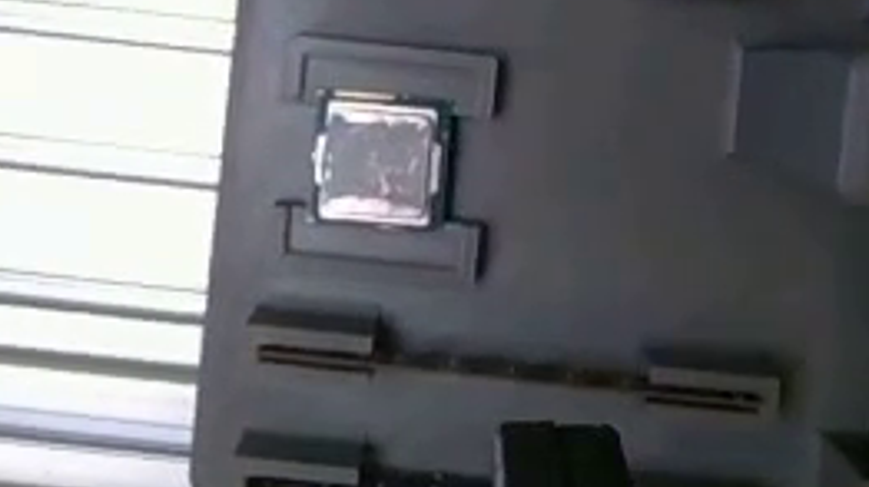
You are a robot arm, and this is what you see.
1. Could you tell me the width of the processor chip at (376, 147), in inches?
It measures about 1.4in.
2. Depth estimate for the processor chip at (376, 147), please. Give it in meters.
Somewhere near 0.359m.
